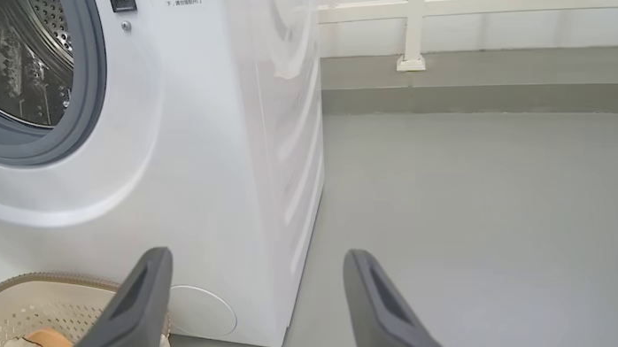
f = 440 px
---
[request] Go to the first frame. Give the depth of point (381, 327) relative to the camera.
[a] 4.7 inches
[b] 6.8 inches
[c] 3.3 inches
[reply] c
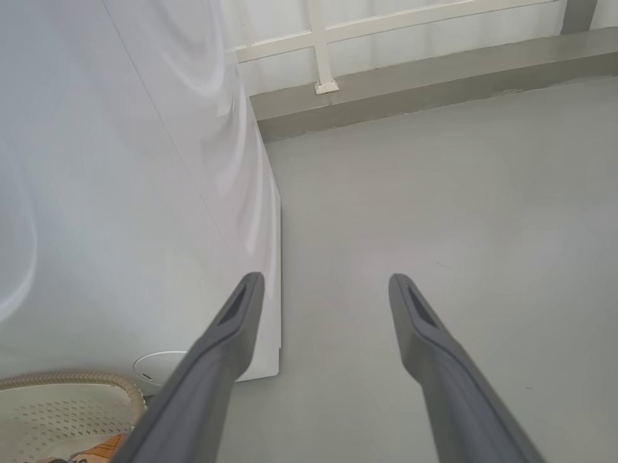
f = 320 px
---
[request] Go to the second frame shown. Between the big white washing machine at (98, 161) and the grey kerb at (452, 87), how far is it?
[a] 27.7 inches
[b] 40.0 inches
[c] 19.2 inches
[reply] b
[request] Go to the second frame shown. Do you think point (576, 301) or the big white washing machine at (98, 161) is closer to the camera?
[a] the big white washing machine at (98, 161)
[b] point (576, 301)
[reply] a
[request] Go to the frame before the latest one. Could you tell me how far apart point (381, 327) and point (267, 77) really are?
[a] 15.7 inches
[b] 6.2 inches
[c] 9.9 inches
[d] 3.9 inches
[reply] a
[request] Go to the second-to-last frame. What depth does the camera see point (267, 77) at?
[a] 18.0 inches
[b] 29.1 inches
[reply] a
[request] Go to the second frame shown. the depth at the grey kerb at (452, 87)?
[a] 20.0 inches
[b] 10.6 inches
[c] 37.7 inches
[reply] c
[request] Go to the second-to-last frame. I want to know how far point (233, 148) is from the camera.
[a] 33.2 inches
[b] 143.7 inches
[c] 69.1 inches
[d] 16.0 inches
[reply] d
